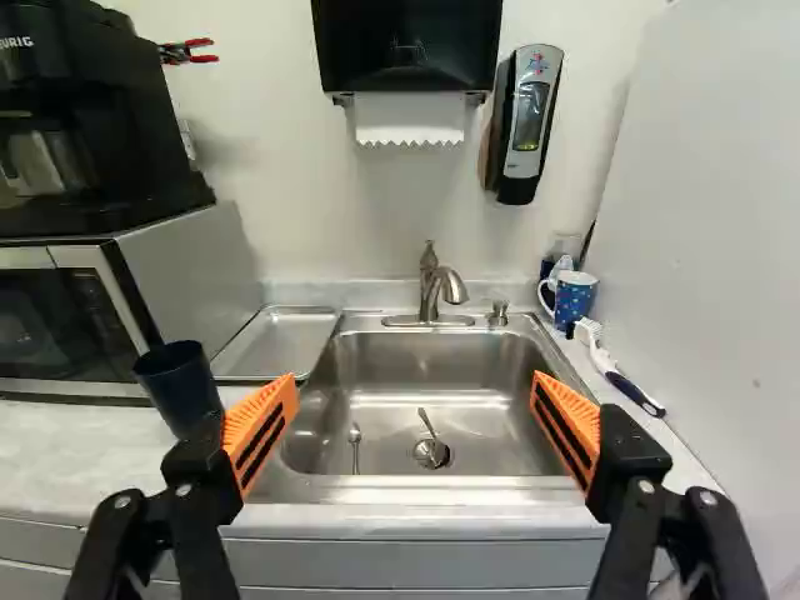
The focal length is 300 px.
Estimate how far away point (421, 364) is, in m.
0.84
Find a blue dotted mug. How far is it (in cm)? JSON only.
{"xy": [576, 286], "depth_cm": 72.6}
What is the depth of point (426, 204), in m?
0.80
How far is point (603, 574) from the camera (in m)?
0.08
